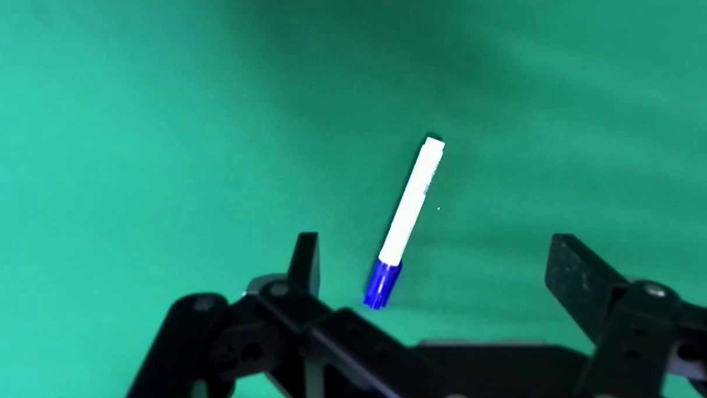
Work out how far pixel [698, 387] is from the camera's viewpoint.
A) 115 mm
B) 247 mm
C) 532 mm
A
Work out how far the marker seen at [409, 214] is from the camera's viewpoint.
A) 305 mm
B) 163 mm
A
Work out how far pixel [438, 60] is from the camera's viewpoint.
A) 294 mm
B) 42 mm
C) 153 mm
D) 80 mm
A
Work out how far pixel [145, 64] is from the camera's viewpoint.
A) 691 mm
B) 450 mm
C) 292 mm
C
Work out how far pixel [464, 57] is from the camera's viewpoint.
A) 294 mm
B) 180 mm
A
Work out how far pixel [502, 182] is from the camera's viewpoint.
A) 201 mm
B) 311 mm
B
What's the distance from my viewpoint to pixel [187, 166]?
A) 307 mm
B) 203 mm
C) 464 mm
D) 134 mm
A
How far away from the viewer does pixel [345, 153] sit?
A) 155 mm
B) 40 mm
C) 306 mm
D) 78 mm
C
